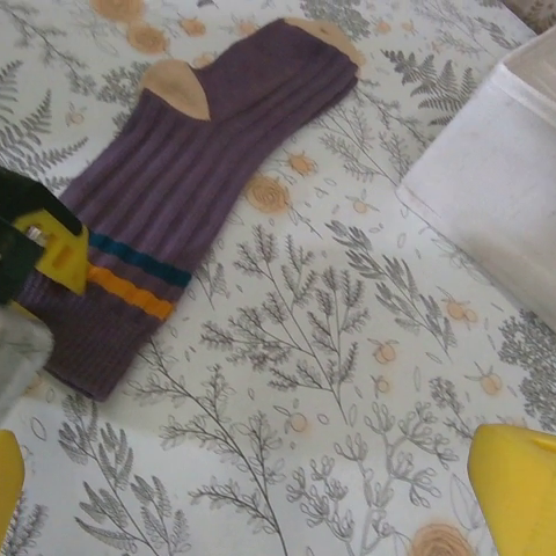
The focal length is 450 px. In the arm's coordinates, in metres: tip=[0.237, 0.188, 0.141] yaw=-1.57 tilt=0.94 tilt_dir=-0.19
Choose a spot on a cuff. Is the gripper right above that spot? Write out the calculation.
Cuff: pixel (87, 336)
Spot straight below the gripper: (174, 483)
Offset right in the picture ≈ -0.045 m
Offset up in the picture ≈ 0.063 m
Picture right, in the arm's axes = (cos(yaw), sin(yaw)) = (cos(-1.57), sin(-1.57)) = (0.001, -1.000)
Picture up, in the arm's axes = (-sin(yaw), cos(yaw)) = (1.000, 0.001)
Move = offset right × picture right + offset up × picture up = -0.045 × (0.001, -1.000) + 0.063 × (1.000, 0.001) = (0.063, 0.045) m
Target = tip + move = (0.237, 0.188) + (0.063, 0.045) = (0.300, 0.233) m
Distance to move = √(0.063² + 0.045²) = 0.077 m
Lined up (within 0.02 m)? 0.077 ≥ 0.02, so no
